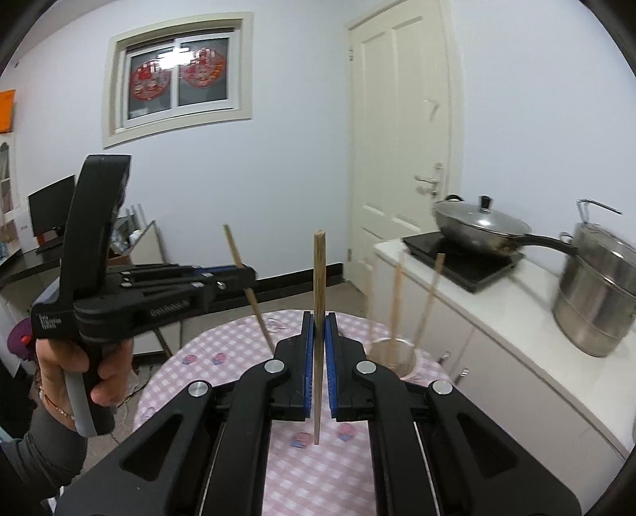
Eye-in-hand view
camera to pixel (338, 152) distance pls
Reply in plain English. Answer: The scene depth at pixel (338, 152) is 1.66 m.
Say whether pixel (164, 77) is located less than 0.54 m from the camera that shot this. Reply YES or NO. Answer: NO
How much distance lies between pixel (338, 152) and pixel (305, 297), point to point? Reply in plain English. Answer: The vector from pixel (338, 152) to pixel (305, 297) has a length of 1.10 m.
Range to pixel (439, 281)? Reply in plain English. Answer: Relative to the camera, pixel (439, 281) sits at a depth of 0.55 m.
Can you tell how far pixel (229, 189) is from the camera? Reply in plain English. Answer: In camera coordinates, pixel (229, 189) has a depth of 1.50 m.
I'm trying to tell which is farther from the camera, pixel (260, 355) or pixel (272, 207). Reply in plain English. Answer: For pixel (260, 355) versus pixel (272, 207), the deeper object is pixel (272, 207).
